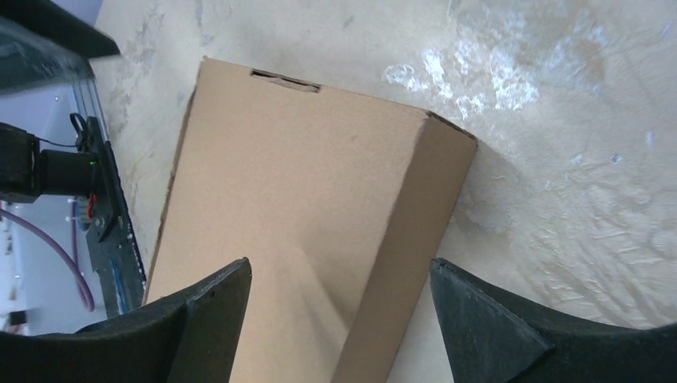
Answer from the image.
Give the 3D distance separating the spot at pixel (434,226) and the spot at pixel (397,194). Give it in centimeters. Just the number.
4.7
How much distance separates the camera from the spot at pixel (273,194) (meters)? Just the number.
0.187
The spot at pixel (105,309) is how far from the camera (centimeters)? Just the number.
46.9
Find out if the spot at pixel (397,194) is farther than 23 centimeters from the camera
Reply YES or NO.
NO
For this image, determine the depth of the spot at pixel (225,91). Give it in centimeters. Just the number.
22.1
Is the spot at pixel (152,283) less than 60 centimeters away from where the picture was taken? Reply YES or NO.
YES
